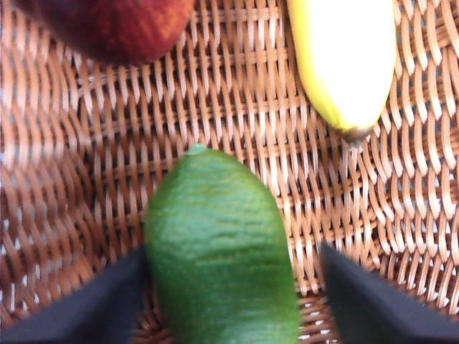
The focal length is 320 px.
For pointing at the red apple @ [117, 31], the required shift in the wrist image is up.
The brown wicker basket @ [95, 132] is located 8.3 cm from the end effector's fingertips.
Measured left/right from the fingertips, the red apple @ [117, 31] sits 3.9 cm left.
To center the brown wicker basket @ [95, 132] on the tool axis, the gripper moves 6.4 cm left and 3.6 cm up.
